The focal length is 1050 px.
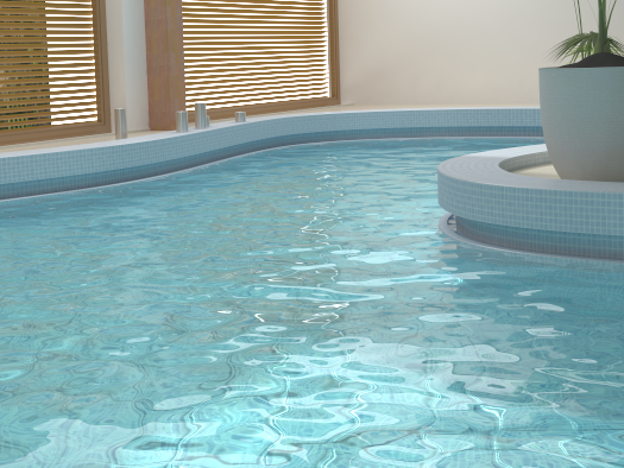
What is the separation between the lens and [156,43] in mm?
11189

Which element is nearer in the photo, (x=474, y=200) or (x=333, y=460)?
(x=333, y=460)

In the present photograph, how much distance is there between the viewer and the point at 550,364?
350 centimetres

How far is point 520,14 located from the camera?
1428cm

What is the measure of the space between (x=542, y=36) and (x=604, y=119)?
9.10 m

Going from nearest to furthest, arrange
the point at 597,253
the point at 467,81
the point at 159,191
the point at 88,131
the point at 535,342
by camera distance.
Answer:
the point at 535,342 < the point at 597,253 < the point at 159,191 < the point at 88,131 < the point at 467,81

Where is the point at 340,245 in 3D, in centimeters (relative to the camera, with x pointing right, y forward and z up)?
(15, 569, -6)

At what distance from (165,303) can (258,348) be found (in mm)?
828

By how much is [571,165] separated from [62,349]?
9.99ft

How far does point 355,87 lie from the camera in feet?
51.3

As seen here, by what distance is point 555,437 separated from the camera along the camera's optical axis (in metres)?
2.86

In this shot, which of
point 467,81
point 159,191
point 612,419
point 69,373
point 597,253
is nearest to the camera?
point 612,419

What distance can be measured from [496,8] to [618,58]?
911cm

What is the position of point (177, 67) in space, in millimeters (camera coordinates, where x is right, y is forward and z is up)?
(-1458, 11302, 1814)

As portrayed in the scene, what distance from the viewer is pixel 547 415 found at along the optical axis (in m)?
3.03

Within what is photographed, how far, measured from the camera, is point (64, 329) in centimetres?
404

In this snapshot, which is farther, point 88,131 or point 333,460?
point 88,131

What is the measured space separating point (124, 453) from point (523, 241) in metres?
3.12

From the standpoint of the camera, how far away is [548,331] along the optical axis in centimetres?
389

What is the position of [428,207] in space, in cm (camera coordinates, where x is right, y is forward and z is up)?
(76, 698, 18)

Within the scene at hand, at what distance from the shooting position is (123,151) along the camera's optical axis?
8684 millimetres

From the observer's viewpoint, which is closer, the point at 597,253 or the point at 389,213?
the point at 597,253

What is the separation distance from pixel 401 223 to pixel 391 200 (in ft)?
3.38
